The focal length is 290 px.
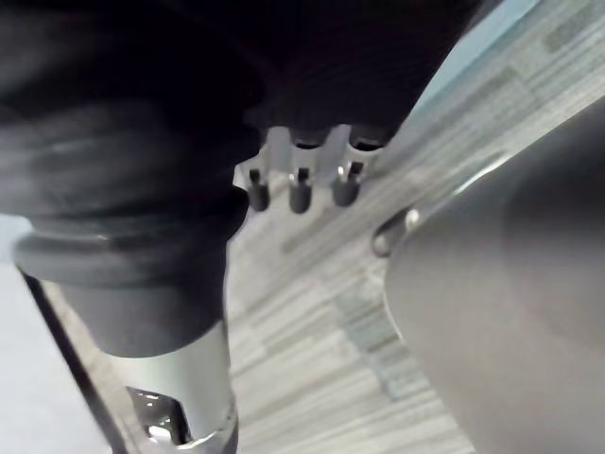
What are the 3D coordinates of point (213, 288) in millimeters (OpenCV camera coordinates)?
(-20, 13, 72)

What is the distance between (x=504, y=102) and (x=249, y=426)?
1.02m

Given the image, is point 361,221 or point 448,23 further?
point 361,221

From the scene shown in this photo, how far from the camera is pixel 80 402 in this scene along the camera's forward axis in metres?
1.00

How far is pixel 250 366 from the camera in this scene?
83.0cm

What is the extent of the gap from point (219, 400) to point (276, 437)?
89.8 centimetres

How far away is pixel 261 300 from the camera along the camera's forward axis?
781mm

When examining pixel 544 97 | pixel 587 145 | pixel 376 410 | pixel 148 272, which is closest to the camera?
pixel 148 272

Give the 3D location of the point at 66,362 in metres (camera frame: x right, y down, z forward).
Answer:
(-0.833, 0.454, 1.040)

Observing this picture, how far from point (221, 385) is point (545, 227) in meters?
0.15

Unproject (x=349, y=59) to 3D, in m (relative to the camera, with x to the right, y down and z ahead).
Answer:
(0.014, -0.046, 0.073)

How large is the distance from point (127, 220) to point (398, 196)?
1.963 feet

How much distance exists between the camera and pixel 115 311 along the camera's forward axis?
62 millimetres

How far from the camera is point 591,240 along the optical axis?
0.12 meters

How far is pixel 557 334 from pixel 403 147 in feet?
1.69

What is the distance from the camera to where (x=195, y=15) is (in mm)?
41

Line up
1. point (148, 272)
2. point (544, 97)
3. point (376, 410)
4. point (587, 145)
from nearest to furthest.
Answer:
1. point (148, 272)
2. point (587, 145)
3. point (544, 97)
4. point (376, 410)

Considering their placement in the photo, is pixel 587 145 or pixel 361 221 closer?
pixel 587 145

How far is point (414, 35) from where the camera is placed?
0.233 feet

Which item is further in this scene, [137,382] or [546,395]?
[546,395]

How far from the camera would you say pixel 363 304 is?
25.75 inches

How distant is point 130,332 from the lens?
0.215 ft

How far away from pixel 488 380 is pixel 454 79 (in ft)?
1.83
